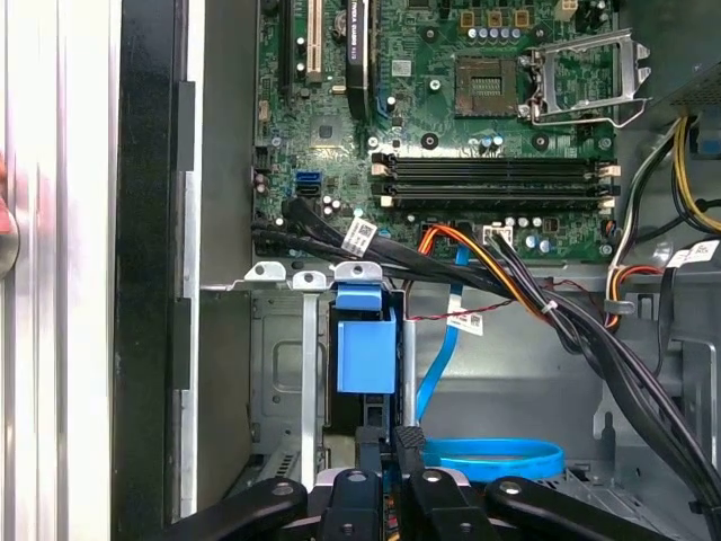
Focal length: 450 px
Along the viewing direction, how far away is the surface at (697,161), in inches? Approximately 12.2 in
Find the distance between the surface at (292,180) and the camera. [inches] Approximately 12.2 in
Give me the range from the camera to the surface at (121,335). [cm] Approximately 15.0 cm
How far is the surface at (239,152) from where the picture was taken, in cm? Approximately 27.3 cm
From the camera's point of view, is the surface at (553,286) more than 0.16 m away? Yes
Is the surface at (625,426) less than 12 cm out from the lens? No
